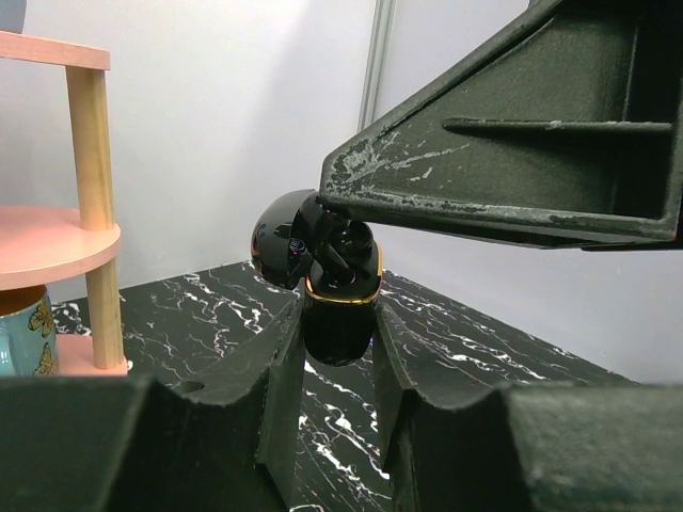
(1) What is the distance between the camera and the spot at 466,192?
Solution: 104 mm
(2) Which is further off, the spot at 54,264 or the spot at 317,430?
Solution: the spot at 317,430
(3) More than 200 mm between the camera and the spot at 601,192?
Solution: nope
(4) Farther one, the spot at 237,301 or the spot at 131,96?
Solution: the spot at 237,301
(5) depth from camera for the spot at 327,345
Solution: 131 mm
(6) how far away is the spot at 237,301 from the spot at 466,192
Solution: 649 mm
